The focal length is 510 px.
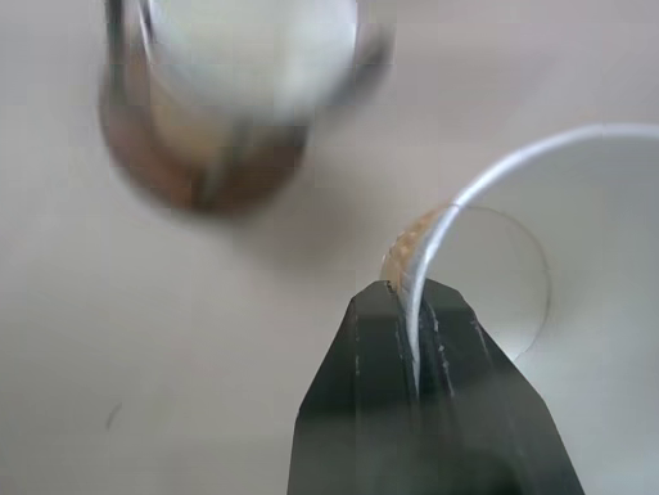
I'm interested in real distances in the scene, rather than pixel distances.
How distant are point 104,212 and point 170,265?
0.130 feet

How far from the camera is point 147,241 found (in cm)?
25.3

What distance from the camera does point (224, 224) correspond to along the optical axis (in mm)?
265

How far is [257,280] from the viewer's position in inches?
10.56

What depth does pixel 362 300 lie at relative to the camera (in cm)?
7.8

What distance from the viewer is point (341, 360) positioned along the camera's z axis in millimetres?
67

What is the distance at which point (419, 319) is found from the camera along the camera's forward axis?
7.4 centimetres

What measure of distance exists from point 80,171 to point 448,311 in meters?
0.224

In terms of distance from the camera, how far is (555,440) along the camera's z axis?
0.062 m

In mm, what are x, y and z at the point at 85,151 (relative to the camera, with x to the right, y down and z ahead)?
(-117, -46, 247)

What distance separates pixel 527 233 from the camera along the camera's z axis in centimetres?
14.0

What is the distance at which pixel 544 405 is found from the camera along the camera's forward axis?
0.206 feet

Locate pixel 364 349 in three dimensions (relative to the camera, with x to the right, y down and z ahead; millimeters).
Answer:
(5, 14, 68)

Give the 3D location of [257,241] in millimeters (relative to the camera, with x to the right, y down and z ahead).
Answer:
(-38, -3, 270)
